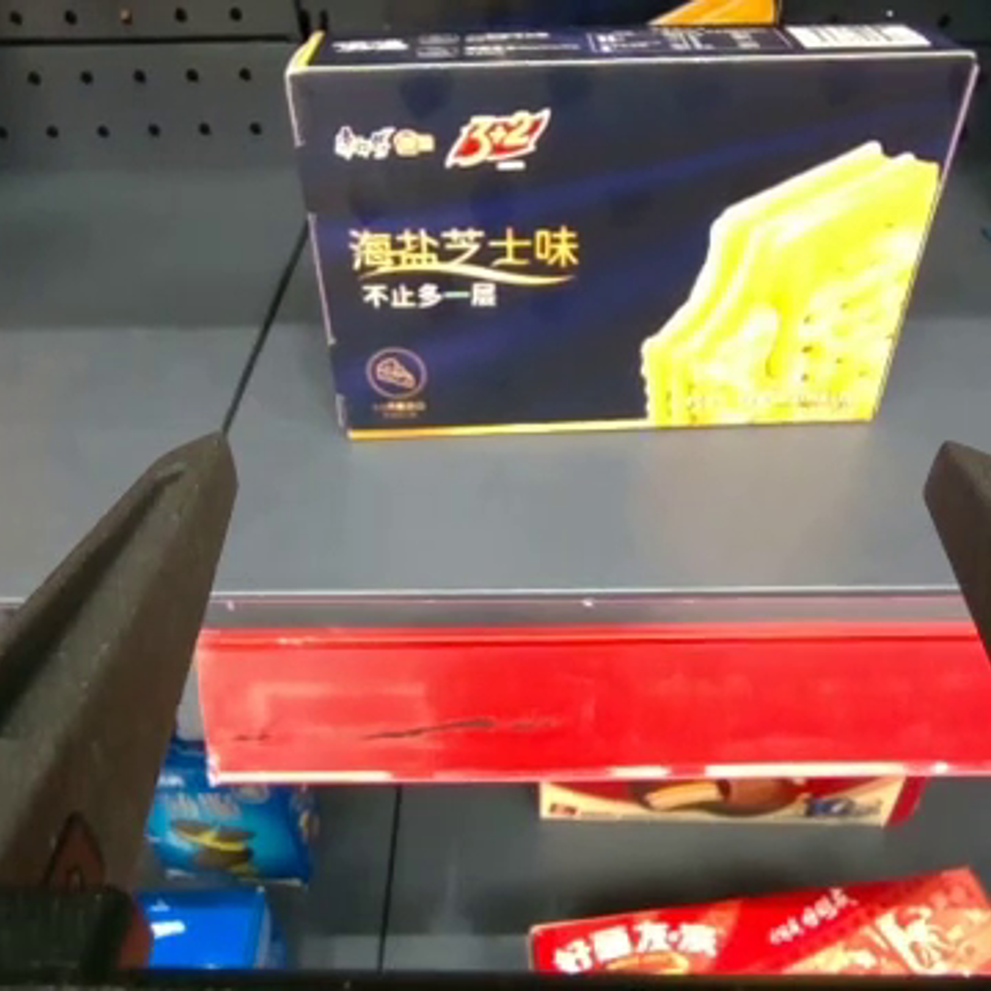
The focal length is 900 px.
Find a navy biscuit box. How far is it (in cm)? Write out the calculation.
Location: (623, 205)
Edges: (311, 237), (928, 218)
Span in pixels = √((928 − 311)² + (237 − 218)²) = 617 px
True span ≈ 16.6 cm
Depth = focal length × true span ÷ span in pixels = 900 × 16.6 ÷ 617 = 24.2 cm
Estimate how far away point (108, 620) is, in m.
0.089
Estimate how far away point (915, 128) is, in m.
0.226
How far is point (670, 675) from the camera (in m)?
0.223
